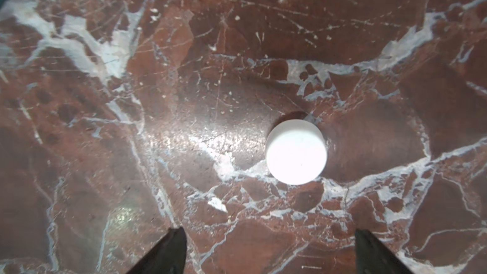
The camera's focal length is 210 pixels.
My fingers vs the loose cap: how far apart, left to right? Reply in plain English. 17 millimeters to the right to line up with the loose cap.
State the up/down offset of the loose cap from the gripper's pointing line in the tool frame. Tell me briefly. Moving 9 millimeters up aligns it.
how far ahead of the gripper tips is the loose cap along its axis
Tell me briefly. The loose cap is 48 millimeters ahead.
